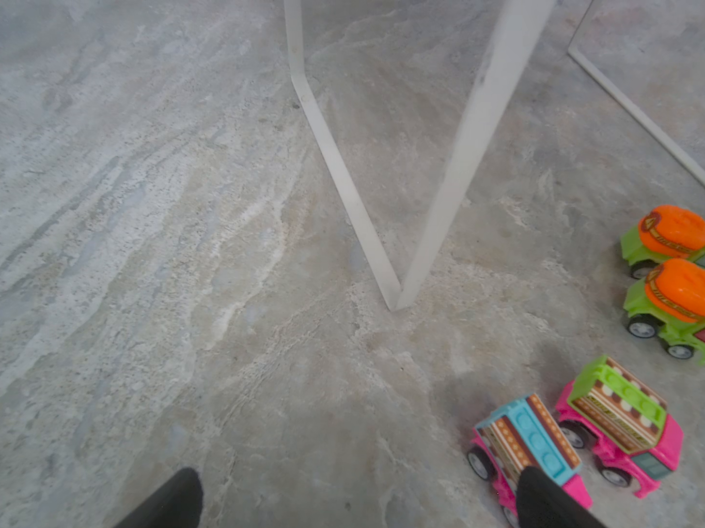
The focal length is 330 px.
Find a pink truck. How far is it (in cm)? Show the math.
Pixel: (610, 410)
Edge pixels: (595, 453), (655, 393)
Span in pixels = √((655 − 595)² + (453 − 393)²) = 85 px
Real span ≈ 3.5 cm
Depth = focal length × real span / span in pixels = 330 × 3.5 / 85 = 13.6 cm
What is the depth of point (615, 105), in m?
0.298
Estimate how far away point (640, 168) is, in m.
0.261
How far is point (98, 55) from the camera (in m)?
0.249
